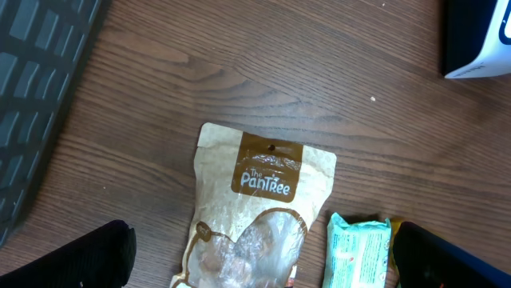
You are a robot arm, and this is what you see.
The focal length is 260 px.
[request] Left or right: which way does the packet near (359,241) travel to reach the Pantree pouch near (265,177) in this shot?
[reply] left
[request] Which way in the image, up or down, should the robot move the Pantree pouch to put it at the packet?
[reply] down
